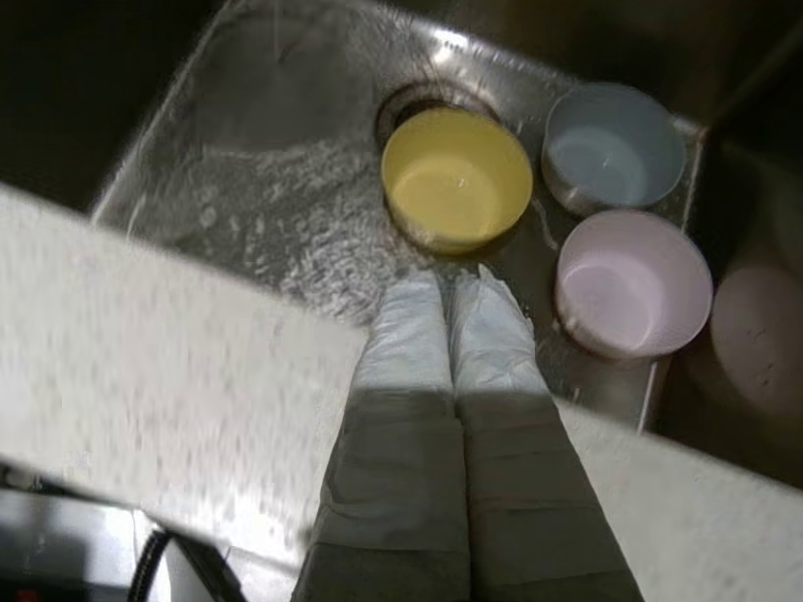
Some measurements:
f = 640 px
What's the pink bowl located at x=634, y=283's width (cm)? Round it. 10 cm
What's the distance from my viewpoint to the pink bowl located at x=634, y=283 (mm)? 461 mm
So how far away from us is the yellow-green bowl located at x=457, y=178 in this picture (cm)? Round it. 49 cm
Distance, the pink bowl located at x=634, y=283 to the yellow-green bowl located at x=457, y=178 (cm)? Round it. 15 cm
